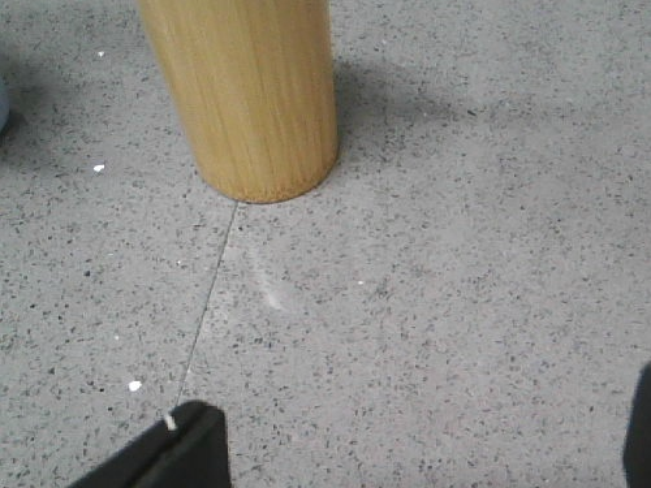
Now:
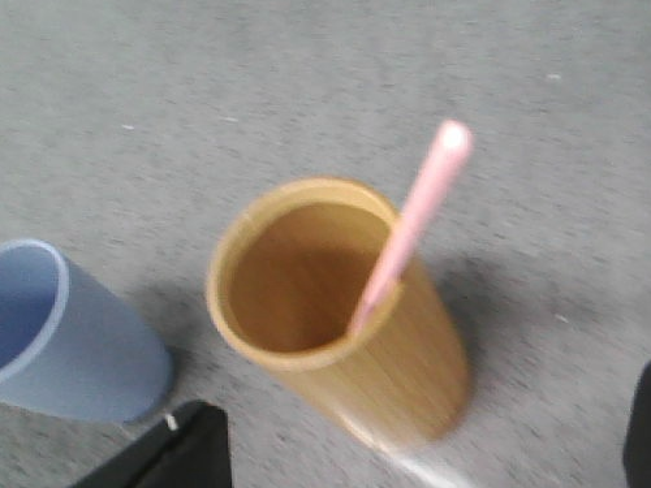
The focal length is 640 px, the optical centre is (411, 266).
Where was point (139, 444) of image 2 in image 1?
on the gripper
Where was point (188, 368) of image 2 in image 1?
[34, 120]
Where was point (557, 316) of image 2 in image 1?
[421, 113]
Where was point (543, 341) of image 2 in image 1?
[406, 129]
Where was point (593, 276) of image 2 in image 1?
[455, 87]
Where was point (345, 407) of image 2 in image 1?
[227, 88]
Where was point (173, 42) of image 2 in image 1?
out of view
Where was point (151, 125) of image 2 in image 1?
out of view
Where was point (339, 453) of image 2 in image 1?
[198, 199]
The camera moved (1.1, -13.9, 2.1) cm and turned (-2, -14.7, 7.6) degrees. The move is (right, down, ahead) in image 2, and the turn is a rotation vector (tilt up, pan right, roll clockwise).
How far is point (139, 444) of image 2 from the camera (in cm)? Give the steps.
Same point in image 1: it moves with the camera, so can't triangulate
Depth by eye ~ 9.5 cm
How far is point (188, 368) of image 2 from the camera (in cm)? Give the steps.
Same point in image 1: (34, 120)
Lens distortion: small
With the camera's turn undone = (34, 120) rotated by (2, 14.7, -7.6) degrees = (213, 149)
Disparity in y = 149 - 368 = -219 px
Pixels from centre = 149 - 266 = -117 px
Depth = (focal length * move down - pixels from centre * move ahead) / disparity = (640 * (-13.9) - (-117) * 2.1) / (-219) = (-8896 - (-245.7)) / (-219) = -8650.3 / (-219) = 39.5 cm
